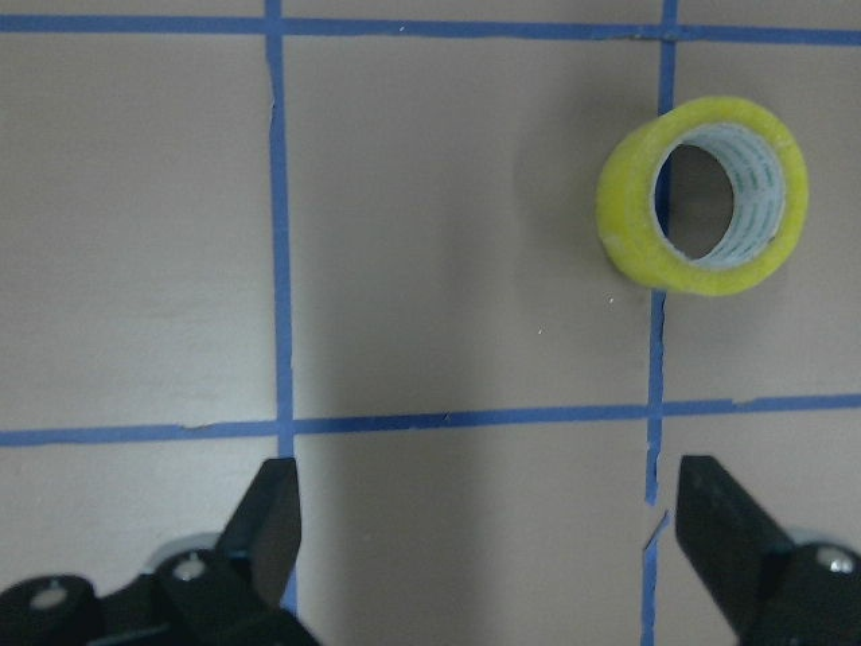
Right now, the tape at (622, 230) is 9.3 inches from the gripper tips.
